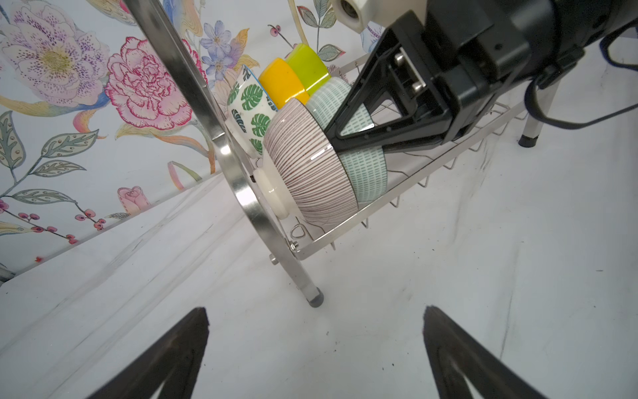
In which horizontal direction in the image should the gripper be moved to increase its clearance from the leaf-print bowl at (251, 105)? Right
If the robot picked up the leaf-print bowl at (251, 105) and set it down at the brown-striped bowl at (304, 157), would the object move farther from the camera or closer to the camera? Closer
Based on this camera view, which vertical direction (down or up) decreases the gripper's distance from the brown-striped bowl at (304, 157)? Up
